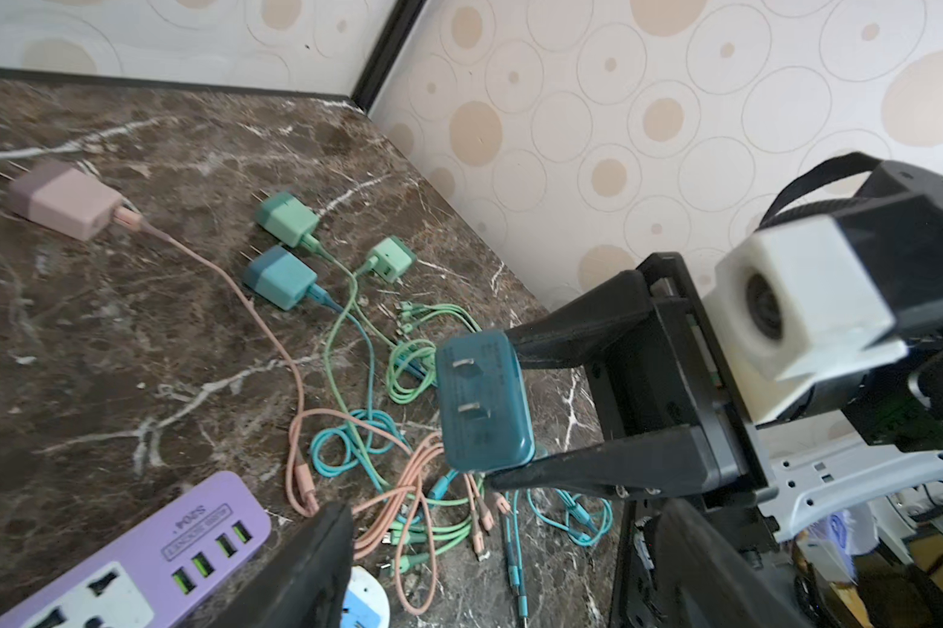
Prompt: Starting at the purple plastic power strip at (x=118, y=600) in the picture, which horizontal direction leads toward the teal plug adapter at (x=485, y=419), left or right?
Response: right

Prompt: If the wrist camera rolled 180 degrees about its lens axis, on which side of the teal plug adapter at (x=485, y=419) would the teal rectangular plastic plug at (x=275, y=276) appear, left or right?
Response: right

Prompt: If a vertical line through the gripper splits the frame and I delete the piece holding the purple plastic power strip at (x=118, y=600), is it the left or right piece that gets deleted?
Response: left

